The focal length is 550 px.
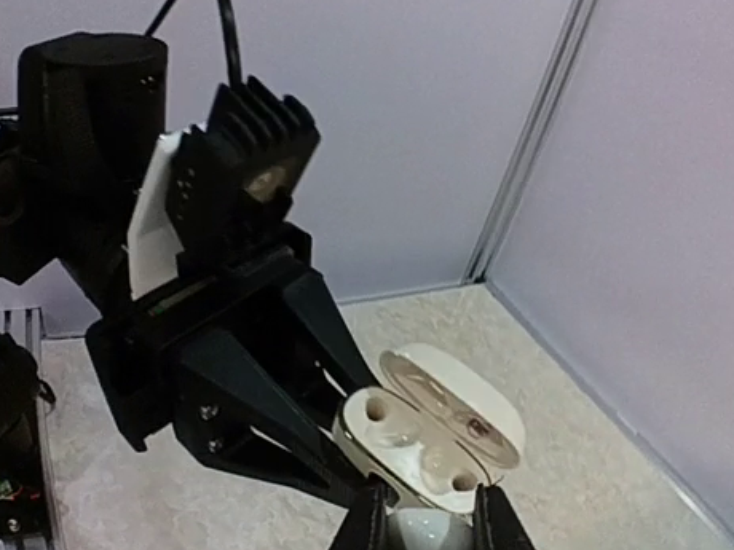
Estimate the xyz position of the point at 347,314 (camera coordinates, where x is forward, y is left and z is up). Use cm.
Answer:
(79.2, 2.9, -5.8)

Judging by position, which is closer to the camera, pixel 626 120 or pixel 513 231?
pixel 626 120

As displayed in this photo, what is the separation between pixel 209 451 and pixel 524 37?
2.387ft

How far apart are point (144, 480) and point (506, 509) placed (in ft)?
1.681

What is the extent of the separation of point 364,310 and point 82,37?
2.079 ft

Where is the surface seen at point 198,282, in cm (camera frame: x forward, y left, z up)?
(19.4, 6.2, -0.3)

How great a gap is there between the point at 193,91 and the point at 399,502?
0.529 meters

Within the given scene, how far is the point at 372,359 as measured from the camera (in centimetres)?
72.8

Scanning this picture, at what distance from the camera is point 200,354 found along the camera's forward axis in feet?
0.558

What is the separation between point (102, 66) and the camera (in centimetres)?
18.8

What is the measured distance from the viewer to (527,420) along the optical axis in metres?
0.693

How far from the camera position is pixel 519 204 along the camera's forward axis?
89.9cm

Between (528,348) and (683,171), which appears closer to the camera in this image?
(683,171)

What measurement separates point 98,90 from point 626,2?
0.741 m

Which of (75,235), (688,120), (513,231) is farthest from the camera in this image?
(513,231)

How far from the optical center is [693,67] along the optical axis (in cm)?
58.4

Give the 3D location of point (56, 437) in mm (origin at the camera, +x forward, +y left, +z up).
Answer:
(499, 331, -176)

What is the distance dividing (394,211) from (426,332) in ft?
0.618

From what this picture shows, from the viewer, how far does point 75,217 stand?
231 mm

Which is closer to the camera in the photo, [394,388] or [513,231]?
[394,388]

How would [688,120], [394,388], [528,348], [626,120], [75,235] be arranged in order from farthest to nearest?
[528,348] > [626,120] > [688,120] > [75,235] > [394,388]

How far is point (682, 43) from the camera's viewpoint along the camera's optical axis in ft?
1.937

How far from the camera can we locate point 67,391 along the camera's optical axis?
0.549m
